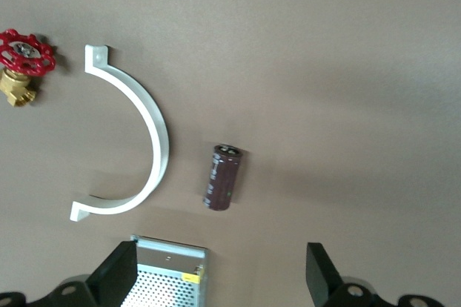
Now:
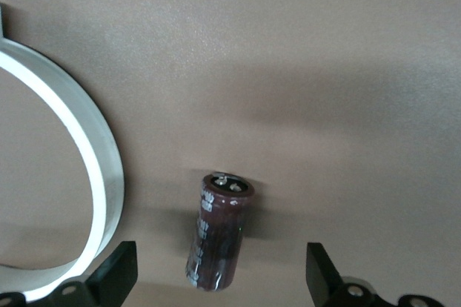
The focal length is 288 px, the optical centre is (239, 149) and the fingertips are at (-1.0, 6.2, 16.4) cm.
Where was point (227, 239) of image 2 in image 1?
[226, 181]
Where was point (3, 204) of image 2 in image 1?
[97, 159]
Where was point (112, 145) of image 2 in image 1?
[164, 126]
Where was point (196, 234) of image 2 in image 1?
[209, 177]
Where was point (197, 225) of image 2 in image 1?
[210, 173]
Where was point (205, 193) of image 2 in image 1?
[215, 154]
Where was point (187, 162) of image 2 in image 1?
[206, 138]
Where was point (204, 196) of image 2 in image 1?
[214, 156]
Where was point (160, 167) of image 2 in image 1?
[190, 139]
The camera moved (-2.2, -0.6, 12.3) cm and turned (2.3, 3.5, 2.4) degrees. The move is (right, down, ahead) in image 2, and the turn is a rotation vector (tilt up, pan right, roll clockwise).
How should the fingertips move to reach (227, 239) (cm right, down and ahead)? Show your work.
Same point in image 1: (226, 181)
Lens distortion: small
With the camera's turn undone = (226, 181) rotated by (-2.3, -3.5, -2.4) degrees = (210, 194)
Disparity in y = 194 - 239 = -45 px
Pixels from centre = 194 - 149 = 45 px
Depth = (focal length * move down - pixels from centre * move ahead) / disparity = (288 * (-0.6) - 45 * 12.3) / (-45) = (-172.8 - 553.5) / (-45) = -726.3 / (-45) = 16.1 cm
Right of the camera = (x - centre x) * depth / focal length = (227 - 239) * 16.1 / 288 = -0.7 cm
Down from the camera = (y - centre y) * depth / focal length = (239 - 149) * 16.1 / 288 = 5.0 cm
From the fingertips = (right, down, depth) - fingertips = (-0.7, 5.0, 16.1) - (-1.0, 6.2, 16.4) = (0.3, -1.2, -0.3) cm
Between the fingers? maybe
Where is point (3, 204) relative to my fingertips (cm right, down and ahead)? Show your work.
Same point in image 1: (97, 159)
Lens distortion: small
With the camera's turn undone = (97, 159) rotated by (-2.3, -3.5, -2.4) degrees = (75, 178)
Disparity in x = 75 - 3 = 72 px
Pixels from centre = 75 - 239 = -164 px
Depth = (focal length * move right - pixels from centre * move ahead) / disparity = (288 * (-2.2) - (-164) * 12.3) / 72 = (-633.6 - (-2017.2)) / 72 = 1383.6 / 72 = 19.2 cm
Right of the camera ≈ -15.9 cm
Down from the camera ≈ 3.7 cm
From the fingertips = (right, down, depth) - fingertips = (-15.9, 3.7, 19.2) - (-1.0, 6.2, 16.4) = (-14.9, -2.5, 2.8) cm
Between the fingers? no
